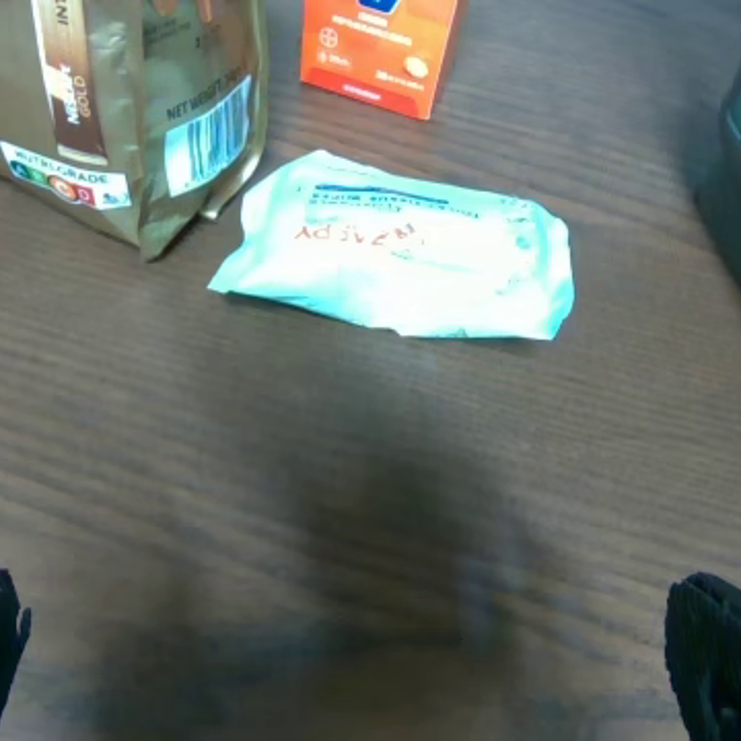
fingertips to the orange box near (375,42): 27.6 centimetres
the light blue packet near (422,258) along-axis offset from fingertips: 15.7 centimetres
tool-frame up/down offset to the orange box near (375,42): up by 7.4 centimetres
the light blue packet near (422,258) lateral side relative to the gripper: right
